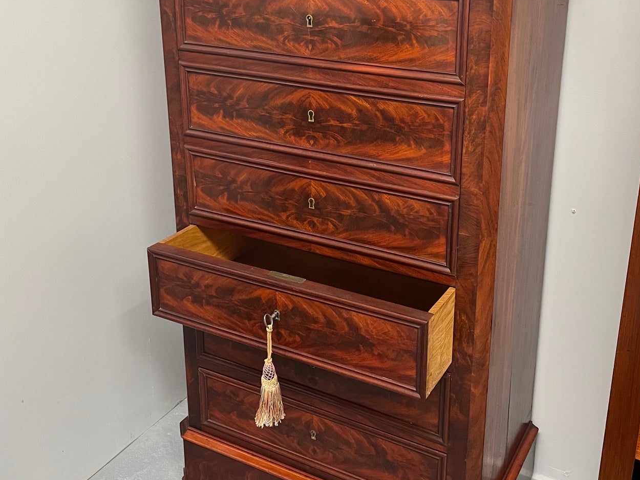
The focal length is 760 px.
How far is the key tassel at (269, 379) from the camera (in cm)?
146.1
